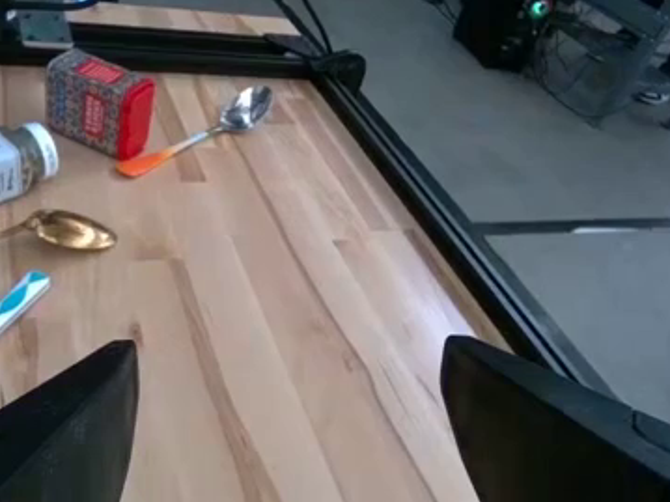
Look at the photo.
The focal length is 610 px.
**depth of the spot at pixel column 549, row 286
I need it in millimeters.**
About 2142 millimeters from the camera.

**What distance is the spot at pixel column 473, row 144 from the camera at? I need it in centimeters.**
Somewhere near 278.3 centimeters.

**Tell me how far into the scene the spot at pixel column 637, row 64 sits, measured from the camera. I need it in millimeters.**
3207 millimeters.

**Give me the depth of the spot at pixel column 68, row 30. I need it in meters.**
Estimated at 0.616 meters.

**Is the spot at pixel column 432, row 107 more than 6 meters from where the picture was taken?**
no

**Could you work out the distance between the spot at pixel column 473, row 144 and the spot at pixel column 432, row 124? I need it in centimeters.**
About 20.5 centimeters apart.

